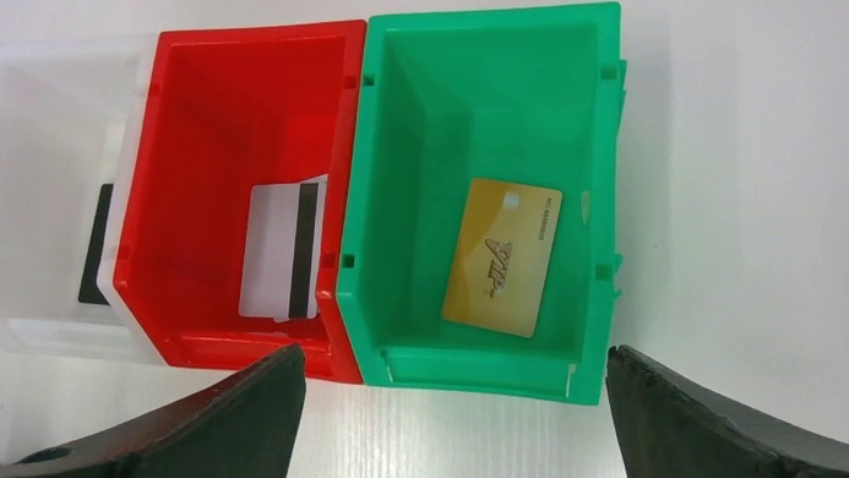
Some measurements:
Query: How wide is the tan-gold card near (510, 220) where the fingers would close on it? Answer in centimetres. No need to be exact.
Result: 5 centimetres
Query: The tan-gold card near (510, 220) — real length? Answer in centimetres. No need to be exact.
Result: 8 centimetres
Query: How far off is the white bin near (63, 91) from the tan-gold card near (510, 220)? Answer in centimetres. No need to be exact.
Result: 29 centimetres
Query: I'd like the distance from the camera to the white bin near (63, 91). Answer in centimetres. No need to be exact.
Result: 33 centimetres
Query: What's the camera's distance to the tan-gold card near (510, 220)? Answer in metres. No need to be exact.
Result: 0.30 metres
